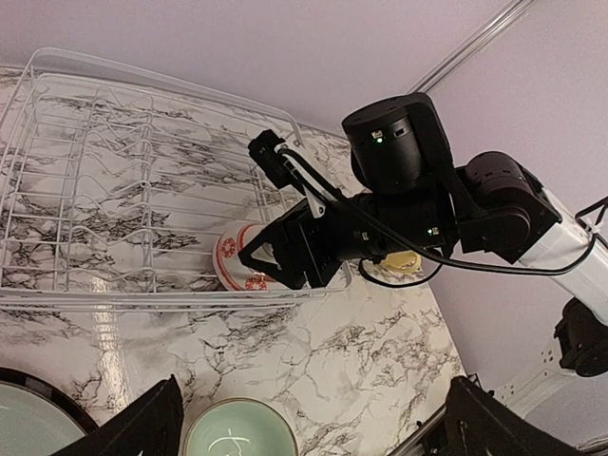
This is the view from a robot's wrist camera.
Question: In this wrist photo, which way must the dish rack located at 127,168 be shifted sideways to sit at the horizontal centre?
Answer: right

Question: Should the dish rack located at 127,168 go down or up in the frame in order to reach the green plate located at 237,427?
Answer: down

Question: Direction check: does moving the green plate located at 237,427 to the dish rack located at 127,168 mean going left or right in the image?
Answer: left

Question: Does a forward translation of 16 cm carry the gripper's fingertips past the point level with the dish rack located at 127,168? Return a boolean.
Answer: false

